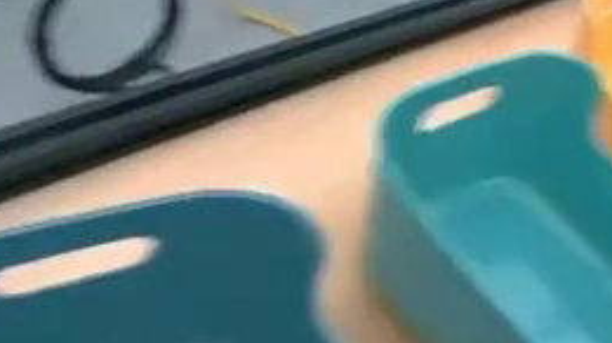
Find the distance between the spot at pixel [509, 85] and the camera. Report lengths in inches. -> 13.8in.
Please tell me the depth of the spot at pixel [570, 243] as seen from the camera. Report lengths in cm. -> 37.5cm.
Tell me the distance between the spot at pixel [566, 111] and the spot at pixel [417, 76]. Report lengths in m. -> 0.107m.
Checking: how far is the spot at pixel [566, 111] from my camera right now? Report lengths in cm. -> 36.3cm.
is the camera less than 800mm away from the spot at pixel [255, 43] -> No.
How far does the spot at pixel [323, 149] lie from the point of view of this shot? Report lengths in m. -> 0.393m.
